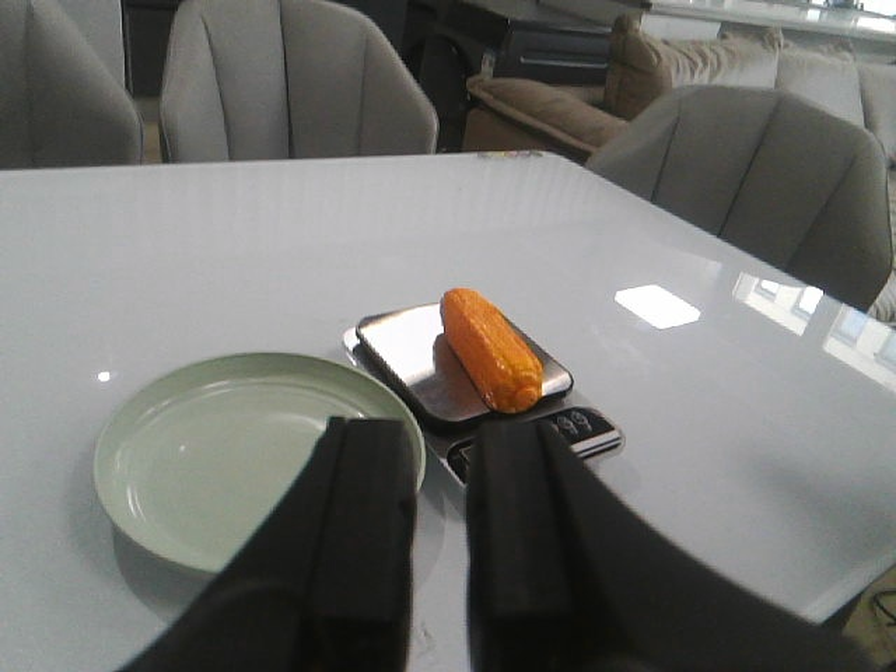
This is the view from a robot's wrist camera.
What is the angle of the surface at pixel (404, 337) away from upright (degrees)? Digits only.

89

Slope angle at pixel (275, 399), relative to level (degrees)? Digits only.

6

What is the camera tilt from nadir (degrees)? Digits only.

58

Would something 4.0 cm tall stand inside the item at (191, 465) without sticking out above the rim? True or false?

False

